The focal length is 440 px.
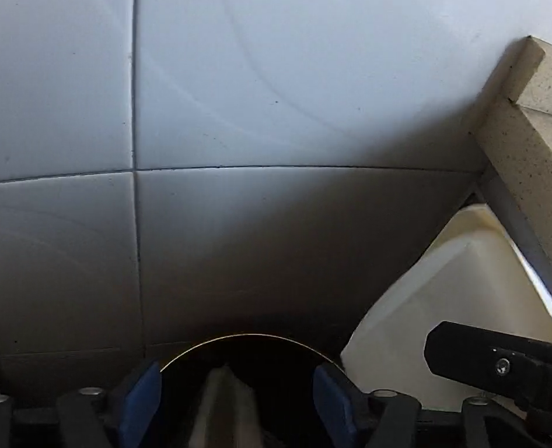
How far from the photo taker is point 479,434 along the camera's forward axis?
7.4cm

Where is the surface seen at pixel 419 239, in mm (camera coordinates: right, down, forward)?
(119, 11, 348)

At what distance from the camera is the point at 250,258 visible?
31.6 centimetres

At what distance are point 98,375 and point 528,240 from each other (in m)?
0.43

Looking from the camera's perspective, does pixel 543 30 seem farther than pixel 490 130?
No

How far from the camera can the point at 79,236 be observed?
9.79 inches

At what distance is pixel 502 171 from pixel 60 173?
248mm

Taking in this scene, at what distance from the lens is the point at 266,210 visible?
27.6 cm

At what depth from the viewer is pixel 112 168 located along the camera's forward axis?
21.5 centimetres

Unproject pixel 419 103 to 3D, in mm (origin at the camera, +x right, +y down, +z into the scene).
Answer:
(80, -68, 228)

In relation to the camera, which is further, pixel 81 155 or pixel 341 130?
pixel 341 130

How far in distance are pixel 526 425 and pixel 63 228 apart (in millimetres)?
248

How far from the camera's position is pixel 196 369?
14.36 inches

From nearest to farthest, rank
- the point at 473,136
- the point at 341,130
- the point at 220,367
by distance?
the point at 341,130
the point at 473,136
the point at 220,367

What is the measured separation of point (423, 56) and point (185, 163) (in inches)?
5.36

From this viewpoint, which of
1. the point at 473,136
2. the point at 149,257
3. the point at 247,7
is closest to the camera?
the point at 247,7

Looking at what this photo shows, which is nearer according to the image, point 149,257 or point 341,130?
point 341,130

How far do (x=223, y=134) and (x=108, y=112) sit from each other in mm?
59

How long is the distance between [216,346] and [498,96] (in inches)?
11.69

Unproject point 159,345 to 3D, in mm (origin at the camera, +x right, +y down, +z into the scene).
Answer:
(-113, 117, 402)

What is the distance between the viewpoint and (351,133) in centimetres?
23.7

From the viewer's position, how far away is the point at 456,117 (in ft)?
0.79

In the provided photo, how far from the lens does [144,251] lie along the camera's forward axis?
279 mm
